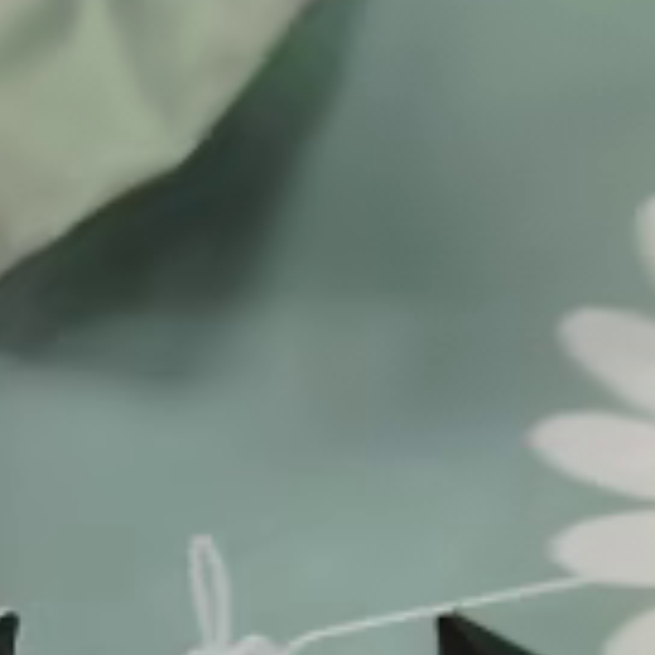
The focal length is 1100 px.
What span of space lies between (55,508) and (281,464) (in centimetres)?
6.2

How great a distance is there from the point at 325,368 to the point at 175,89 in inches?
2.39

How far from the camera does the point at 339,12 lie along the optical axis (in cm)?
20.1

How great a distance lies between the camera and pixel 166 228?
22.5 centimetres

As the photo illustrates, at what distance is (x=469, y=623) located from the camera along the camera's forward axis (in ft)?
0.624

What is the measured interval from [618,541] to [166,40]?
0.411 ft

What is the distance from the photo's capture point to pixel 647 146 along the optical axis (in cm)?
18.9

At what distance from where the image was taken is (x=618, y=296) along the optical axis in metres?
0.196

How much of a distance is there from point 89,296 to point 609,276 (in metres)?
0.107

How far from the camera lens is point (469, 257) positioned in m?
0.204

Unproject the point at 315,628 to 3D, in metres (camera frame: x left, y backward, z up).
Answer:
(0.002, -0.235, -0.065)

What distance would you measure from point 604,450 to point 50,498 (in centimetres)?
12.7

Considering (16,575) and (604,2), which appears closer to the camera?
(604,2)

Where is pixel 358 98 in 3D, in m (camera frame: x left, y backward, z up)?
(-0.005, -0.204, 0.041)

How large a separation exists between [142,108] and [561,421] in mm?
99

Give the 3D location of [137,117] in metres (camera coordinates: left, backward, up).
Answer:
(0.037, -0.217, 0.041)

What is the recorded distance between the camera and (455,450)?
0.214m

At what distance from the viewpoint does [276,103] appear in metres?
0.210

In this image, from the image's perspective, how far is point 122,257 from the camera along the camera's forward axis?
0.231 metres
